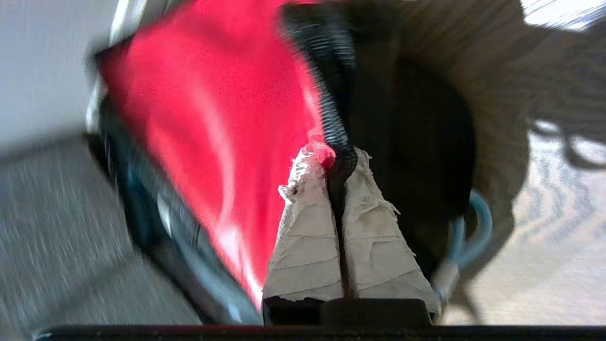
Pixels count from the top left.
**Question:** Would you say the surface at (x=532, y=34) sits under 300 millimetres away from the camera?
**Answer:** Yes

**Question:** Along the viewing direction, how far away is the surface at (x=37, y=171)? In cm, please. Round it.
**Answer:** I'd say 51 centimetres.

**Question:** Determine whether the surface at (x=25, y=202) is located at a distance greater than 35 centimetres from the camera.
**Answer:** Yes

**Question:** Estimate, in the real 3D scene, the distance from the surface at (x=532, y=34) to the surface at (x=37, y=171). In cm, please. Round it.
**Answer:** They're about 68 centimetres apart.

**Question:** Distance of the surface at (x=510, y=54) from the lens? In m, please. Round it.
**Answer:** I'd say 0.20 metres.

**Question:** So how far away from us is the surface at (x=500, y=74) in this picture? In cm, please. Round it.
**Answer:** Approximately 21 centimetres.

